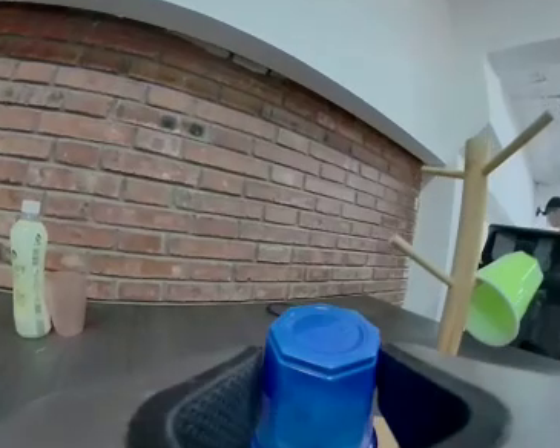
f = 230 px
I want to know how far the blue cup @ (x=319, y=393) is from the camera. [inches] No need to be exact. About 3 in
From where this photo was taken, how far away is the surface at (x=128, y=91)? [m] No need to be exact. About 0.48 m
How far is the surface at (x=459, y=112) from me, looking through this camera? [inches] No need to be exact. About 35 in
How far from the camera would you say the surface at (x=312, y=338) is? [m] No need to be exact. About 0.09 m
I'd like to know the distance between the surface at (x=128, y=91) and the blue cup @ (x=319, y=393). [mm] About 684 mm
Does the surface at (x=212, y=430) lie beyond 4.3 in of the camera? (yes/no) No
